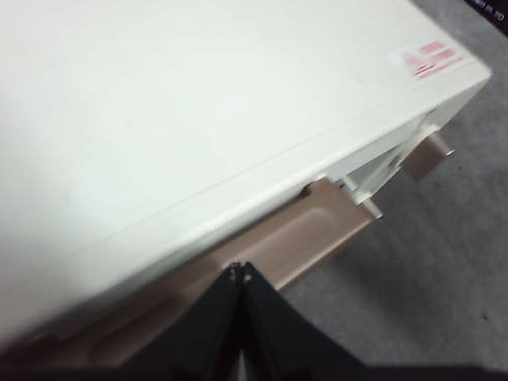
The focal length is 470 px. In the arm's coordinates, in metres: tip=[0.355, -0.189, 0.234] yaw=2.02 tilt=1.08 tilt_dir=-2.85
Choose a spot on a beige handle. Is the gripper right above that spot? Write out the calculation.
Beige handle: at (299, 241)
Where the gripper would land: (231, 315)
Error right in the picture: about 0.028 m
Error up in the picture: about 0.034 m
Picture right, in the arm's axes = (cos(yaw), sin(yaw)) = (cos(2.02), sin(2.02)) = (-0.434, 0.901)
Picture up, in the arm's axes = (-sin(yaw), cos(yaw)) = (-0.901, -0.434)
Move = error right * picture right + error up * picture up = 0.028 * (-0.434, 0.901) + 0.034 * (-0.901, -0.434) = (-0.043, 0.010) m
Target = tip + move = (0.355, -0.189) + (-0.043, 0.010) = (0.312, -0.179) m
Distance to move = sqrt((-0.043)^2 + 0.010^2) = 0.044 m
Lined up (within 0.02 m)? 0.044 >= 0.02, so no
